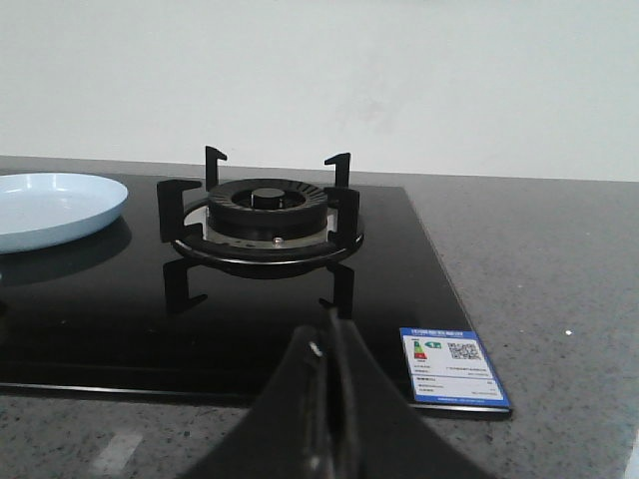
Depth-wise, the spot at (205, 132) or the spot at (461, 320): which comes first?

spot at (461, 320)

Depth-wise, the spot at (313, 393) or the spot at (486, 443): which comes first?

spot at (313, 393)

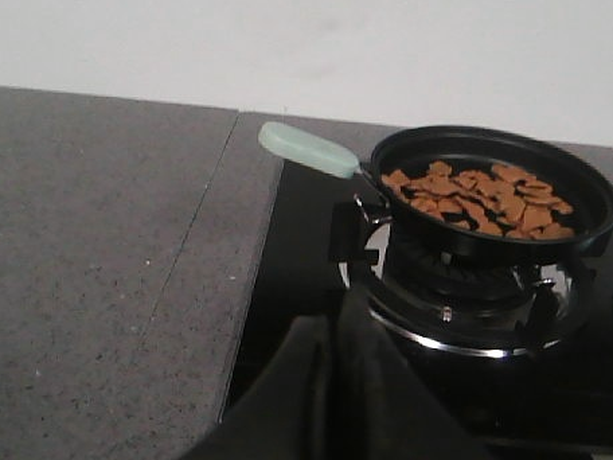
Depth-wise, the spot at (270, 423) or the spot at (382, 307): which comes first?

spot at (270, 423)

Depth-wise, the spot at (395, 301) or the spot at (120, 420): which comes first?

spot at (120, 420)

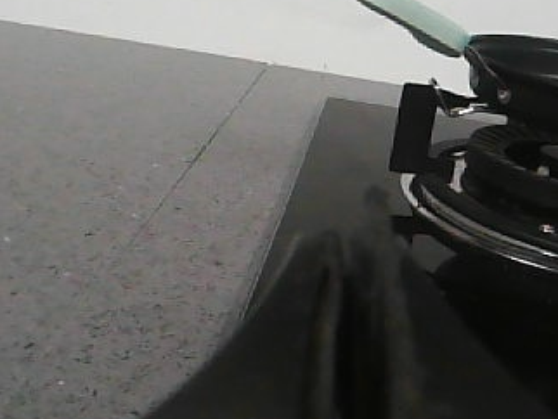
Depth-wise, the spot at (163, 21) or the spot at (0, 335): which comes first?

spot at (0, 335)

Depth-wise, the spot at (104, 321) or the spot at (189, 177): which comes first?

spot at (104, 321)

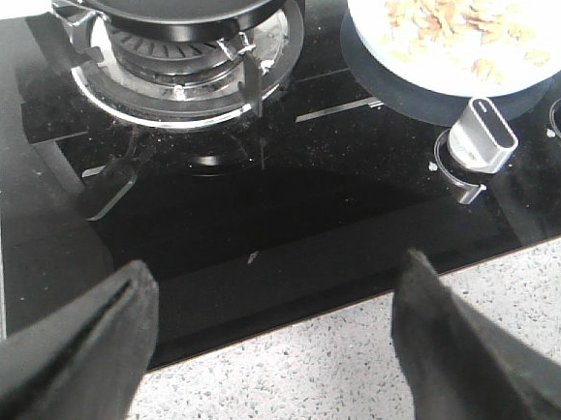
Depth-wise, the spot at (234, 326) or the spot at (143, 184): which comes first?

spot at (234, 326)

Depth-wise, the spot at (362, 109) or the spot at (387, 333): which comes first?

spot at (387, 333)

